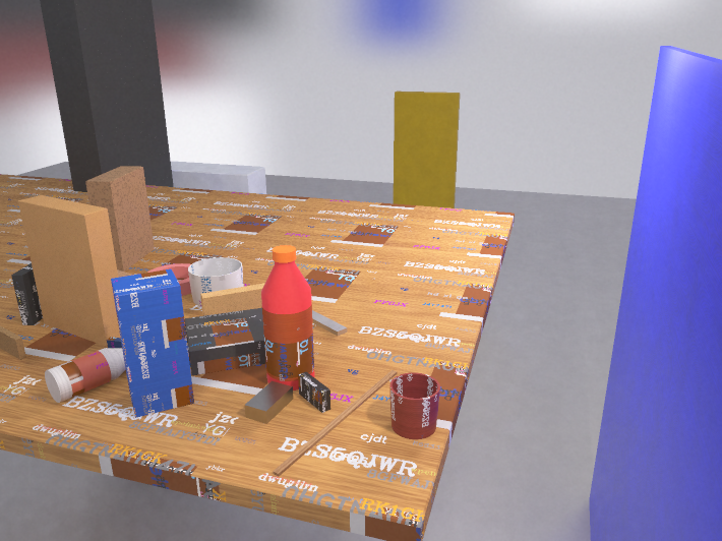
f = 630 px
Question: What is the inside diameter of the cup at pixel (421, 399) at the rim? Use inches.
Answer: 2.1

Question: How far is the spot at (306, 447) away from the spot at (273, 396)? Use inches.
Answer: 3.9

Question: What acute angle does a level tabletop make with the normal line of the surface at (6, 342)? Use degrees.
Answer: 1

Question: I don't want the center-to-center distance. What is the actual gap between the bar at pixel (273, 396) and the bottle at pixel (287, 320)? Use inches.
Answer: 0.4

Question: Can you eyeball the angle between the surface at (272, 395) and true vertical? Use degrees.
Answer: 90

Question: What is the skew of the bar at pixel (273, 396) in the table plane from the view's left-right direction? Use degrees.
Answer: 64

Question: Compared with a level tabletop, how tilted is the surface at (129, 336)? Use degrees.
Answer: 90

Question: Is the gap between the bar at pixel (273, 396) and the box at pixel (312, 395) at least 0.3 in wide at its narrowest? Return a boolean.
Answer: true

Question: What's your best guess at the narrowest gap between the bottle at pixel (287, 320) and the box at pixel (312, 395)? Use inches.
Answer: 0.4

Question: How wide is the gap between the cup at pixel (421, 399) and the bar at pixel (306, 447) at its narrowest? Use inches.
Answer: 2.0

